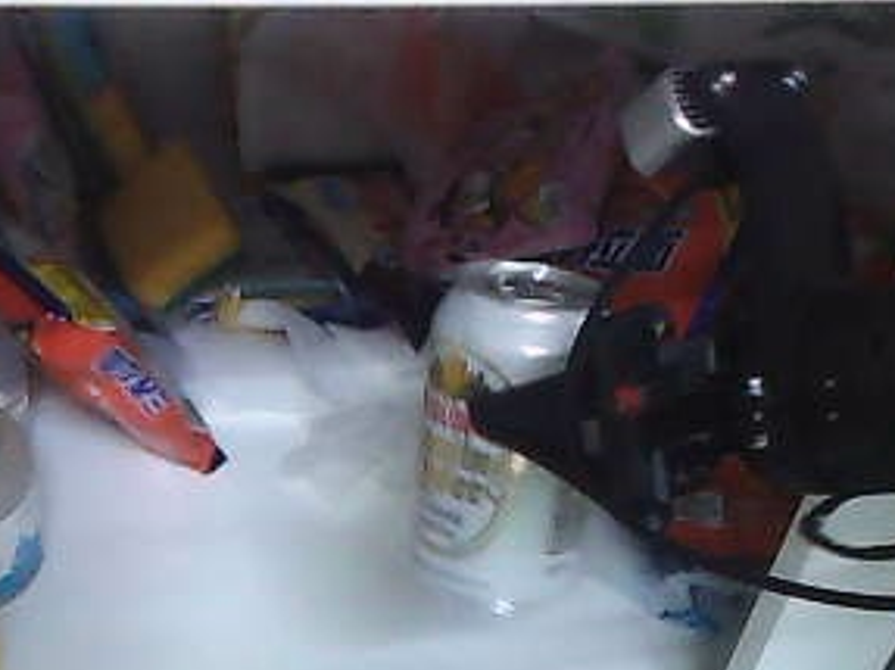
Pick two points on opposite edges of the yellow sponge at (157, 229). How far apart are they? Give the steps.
Actual span ≈ 7.6 cm
Opposite edges: (112, 263), (211, 191)
Span in the image = sqrt((211 - 112)^2 + (263 - 191)^2) = 122 px
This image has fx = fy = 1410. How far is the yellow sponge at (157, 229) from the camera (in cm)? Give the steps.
Depth = focal length * actual span / span in the image = 1410 * 7.6 / 122 = 87.8 cm
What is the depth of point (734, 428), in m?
0.420
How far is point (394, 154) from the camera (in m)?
1.004
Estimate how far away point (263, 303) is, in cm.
87.3
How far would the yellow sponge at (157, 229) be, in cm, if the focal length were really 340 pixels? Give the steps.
Depth = focal length * actual span / span in the image = 340 * 7.6 / 122 = 21.2 cm
